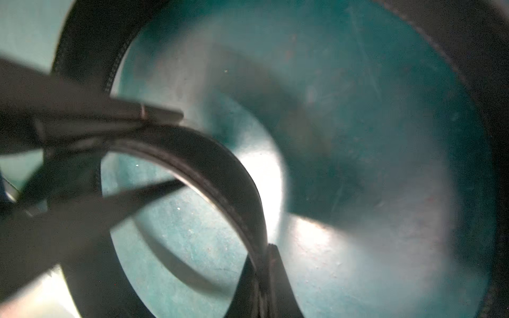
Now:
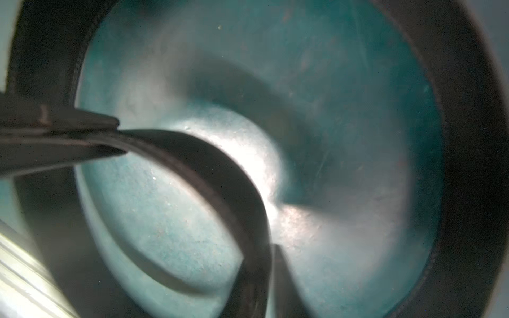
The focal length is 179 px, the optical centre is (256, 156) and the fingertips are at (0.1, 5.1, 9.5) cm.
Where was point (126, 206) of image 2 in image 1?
[157, 232]
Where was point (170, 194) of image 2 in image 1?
[193, 223]
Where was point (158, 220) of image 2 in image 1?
[183, 246]
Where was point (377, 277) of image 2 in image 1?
out of view
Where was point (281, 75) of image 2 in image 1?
[287, 111]
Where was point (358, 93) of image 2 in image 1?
[372, 126]
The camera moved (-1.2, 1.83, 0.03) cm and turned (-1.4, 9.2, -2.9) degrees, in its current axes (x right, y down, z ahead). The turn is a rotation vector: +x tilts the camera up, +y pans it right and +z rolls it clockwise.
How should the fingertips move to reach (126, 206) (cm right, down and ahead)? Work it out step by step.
Match in image 1: (157, 232)
Lens distortion: small, but non-square pixels can throw off triangulation
Depth ≈ 13.9 cm
Right of the camera ≈ -10.2 cm
Down from the camera ≈ 3.7 cm
Offset = (right, down, depth) − fingertips = (-10.2, 3.7, 13.9) − (0.1, 5.1, 9.5) = (-10.3, -1.4, 4.4) cm
Between the fingers? no
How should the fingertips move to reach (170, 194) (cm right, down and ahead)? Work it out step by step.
Match in image 1: (193, 223)
Lens distortion: small, but non-square pixels can throw off triangulation
Depth ≈ 13.5 cm
Right of the camera ≈ -6.5 cm
Down from the camera ≈ 2.7 cm
Offset = (right, down, depth) − fingertips = (-6.5, 2.7, 13.5) − (0.1, 5.1, 9.5) = (-6.6, -2.4, 4.0) cm
Between the fingers? no
